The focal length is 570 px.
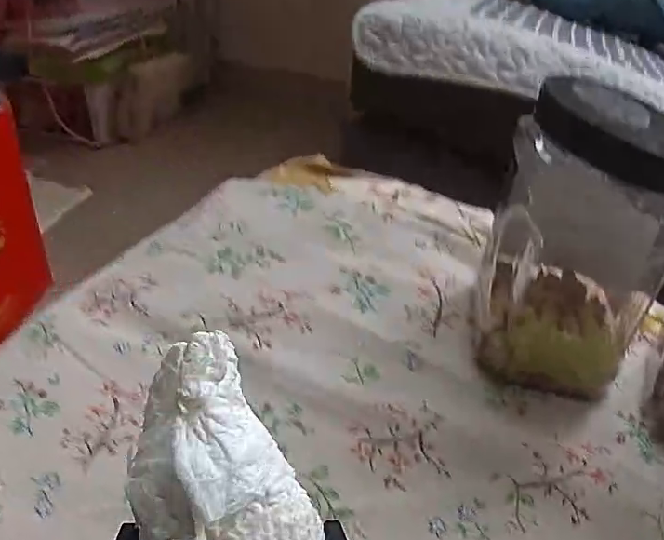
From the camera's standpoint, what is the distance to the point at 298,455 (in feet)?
0.879

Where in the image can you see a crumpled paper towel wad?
(225, 531)

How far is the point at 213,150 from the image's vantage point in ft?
3.628

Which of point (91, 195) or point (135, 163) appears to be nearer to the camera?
point (91, 195)

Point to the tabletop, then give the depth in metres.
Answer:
(523,531), 0.249 metres

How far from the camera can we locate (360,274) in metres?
0.380

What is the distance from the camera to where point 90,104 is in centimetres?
105.4

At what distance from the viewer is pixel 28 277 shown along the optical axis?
2.245 ft

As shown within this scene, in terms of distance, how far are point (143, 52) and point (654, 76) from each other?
91.4 cm

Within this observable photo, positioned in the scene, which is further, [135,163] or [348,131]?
[135,163]

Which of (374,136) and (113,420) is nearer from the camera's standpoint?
(113,420)

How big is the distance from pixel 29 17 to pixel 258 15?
1.645 feet

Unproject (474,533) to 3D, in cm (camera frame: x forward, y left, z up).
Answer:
(24.6, -7.2, -11.9)

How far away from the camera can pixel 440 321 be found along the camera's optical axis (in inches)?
14.08

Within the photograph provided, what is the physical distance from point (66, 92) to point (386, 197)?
888 mm

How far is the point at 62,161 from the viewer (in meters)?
1.055

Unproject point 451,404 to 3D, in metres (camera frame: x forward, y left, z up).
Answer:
(0.305, -0.067, -0.071)

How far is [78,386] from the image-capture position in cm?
28.7

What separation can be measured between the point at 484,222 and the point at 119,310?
0.271 m
